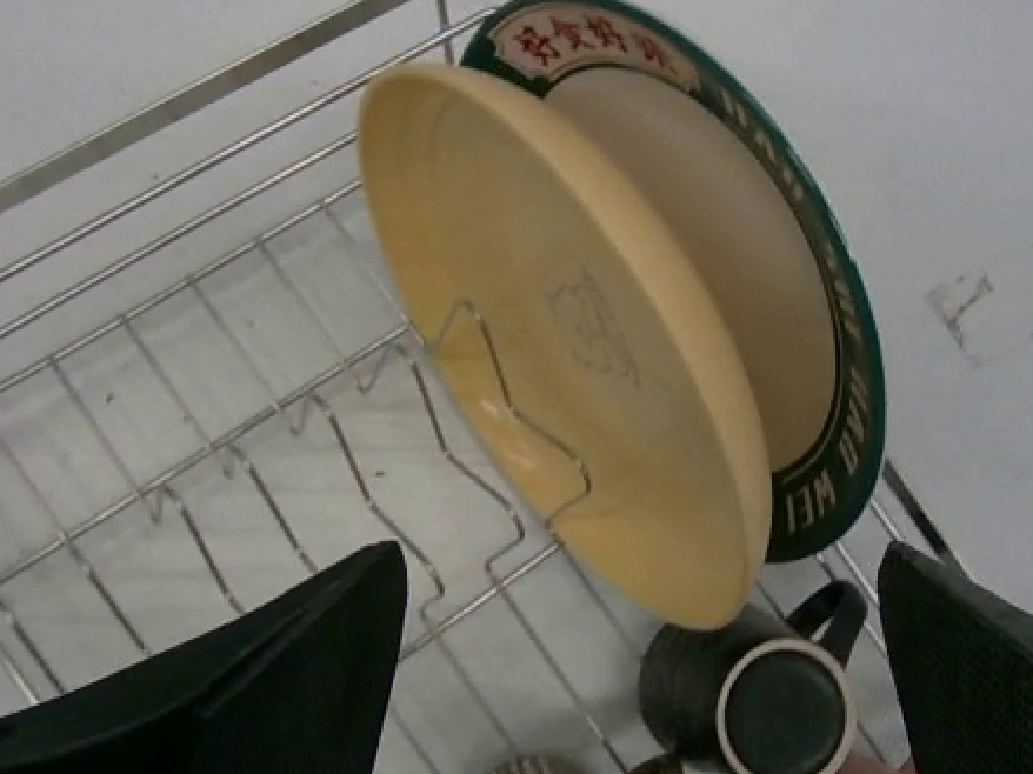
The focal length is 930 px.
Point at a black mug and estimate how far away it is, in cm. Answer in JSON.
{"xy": [747, 699], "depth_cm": 30.2}
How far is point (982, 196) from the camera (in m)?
0.460
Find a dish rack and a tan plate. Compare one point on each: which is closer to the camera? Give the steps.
Dish rack: pixel (144, 415), depth ≈ 37.3 cm
Tan plate: pixel (507, 215), depth ≈ 29.3 cm
Depths: 29.3 < 37.3
Closer to the camera: tan plate
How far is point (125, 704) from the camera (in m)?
0.077
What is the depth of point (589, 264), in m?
0.275
